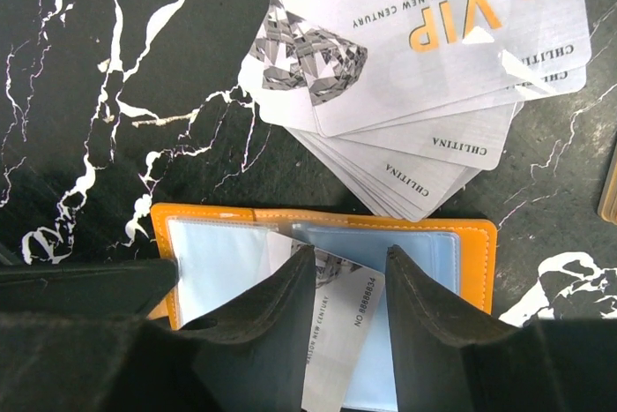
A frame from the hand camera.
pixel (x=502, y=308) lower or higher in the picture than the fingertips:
lower
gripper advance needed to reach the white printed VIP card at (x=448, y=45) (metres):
0.030
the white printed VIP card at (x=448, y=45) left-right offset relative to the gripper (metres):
0.031 right
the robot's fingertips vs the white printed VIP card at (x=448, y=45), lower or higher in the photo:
lower
